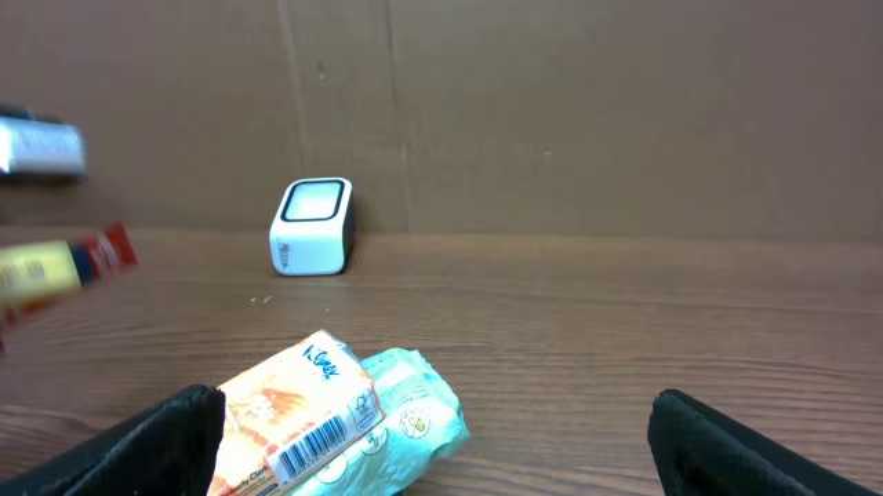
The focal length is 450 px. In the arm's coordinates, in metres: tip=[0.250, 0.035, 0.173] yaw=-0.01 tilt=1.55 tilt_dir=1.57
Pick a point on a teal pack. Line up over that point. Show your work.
Teal pack: at (421, 433)
Spot straight below the gripper: below the picture
Offset right in the picture ≈ -0.012 m
Offset up in the picture ≈ 0.065 m
Picture right, in the arm's axes = (cos(yaw), sin(yaw)) = (cos(-0.01), sin(-0.01)) = (1.000, -0.010)
Picture up, in the arm's axes = (-sin(yaw), cos(yaw)) = (0.010, 1.000)
Move = offset right · picture right + offset up · picture up = -0.012 · (1.000, -0.010) + 0.065 · (0.010, 1.000) = (-0.011, 0.065) m
New position = tip + move = (0.250, 0.035) + (-0.011, 0.065) = (0.239, 0.100) m
Distance to move = √((-0.011)² + 0.065²) = 0.066 m
Lined up before the move (within 0.02 m)? 0.066 ≥ 0.02, so no
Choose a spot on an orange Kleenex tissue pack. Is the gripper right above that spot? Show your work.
Orange Kleenex tissue pack: at (305, 408)
Spot straight below the gripper: below the picture
Offset right in the picture ≈ -0.056 m
Offset up in the picture ≈ 0.060 m
Picture right, in the arm's axes = (cos(yaw), sin(yaw)) = (cos(-0.01), sin(-0.01)) = (1.000, -0.010)
Picture up, in the arm's axes = (-sin(yaw), cos(yaw)) = (0.010, 1.000)
Move = offset right · picture right + offset up · picture up = -0.056 · (1.000, -0.010) + 0.060 · (0.010, 1.000) = (-0.055, 0.061) m
New position = tip + move = (0.250, 0.035) + (-0.055, 0.061) = (0.195, 0.096) m
Distance to move = √((-0.055)² + 0.061²) = 0.082 m
Lined up (within 0.02 m)? 0.082 ≥ 0.02, so no
